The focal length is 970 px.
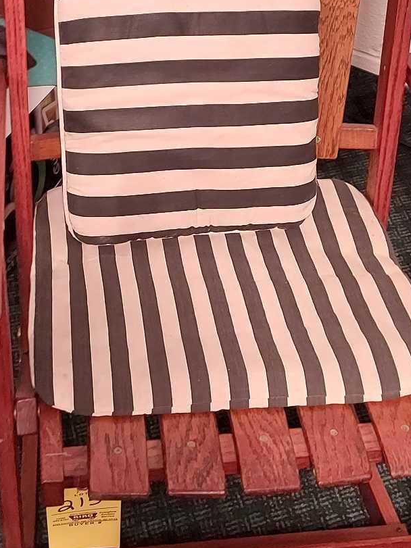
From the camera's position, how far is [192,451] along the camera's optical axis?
1027mm

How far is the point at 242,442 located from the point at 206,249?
27cm

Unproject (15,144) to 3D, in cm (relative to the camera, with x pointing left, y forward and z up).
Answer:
(23, 118, 16)

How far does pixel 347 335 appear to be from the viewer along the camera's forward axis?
1.11 metres

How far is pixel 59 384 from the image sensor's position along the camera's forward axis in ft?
3.39

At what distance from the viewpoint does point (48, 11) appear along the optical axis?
5.63ft

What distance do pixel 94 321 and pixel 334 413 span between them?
285 millimetres

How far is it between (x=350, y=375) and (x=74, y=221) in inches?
14.9

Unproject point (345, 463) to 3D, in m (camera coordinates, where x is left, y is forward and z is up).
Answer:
(-0.14, 1.03, -0.20)

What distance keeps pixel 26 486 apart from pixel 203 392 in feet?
1.35

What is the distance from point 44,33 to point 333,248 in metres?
0.81

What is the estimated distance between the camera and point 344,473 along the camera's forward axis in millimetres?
1023

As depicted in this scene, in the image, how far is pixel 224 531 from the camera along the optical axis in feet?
4.67

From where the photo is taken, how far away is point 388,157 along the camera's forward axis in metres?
1.29

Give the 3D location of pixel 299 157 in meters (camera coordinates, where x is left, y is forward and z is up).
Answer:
(-0.12, 1.21, 0.15)

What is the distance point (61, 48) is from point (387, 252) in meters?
0.48

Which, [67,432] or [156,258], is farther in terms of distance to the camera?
[67,432]

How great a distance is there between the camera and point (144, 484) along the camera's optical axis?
3.28 feet

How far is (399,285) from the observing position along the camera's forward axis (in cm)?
118

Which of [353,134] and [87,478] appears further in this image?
[353,134]

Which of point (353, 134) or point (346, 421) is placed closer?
point (346, 421)
